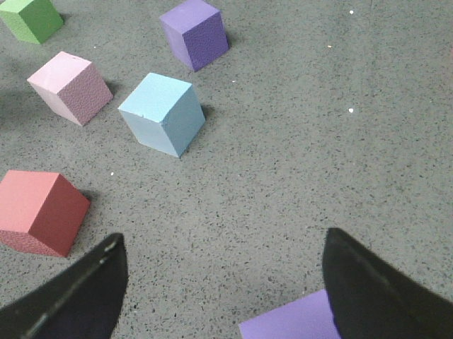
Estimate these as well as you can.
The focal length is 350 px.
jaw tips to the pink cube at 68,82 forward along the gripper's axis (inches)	12
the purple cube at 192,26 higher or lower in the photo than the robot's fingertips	higher
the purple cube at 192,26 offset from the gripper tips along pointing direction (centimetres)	36
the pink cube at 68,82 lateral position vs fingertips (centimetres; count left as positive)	+19
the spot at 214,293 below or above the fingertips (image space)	below
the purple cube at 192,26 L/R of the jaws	left
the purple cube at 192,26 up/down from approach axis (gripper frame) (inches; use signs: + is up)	+3
